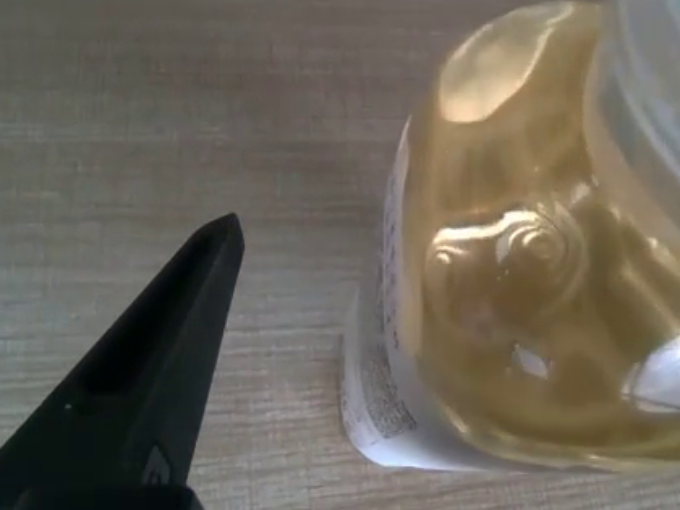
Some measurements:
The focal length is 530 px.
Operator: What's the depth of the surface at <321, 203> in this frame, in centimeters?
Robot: 20.5cm.
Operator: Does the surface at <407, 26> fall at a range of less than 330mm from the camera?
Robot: Yes.
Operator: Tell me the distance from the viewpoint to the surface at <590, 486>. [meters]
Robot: 0.173m.
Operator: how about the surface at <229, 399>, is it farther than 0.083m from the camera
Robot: Yes.
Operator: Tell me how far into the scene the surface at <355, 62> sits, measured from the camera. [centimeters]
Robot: 23.5cm.
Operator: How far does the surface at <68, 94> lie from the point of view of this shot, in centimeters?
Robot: 21.2cm.
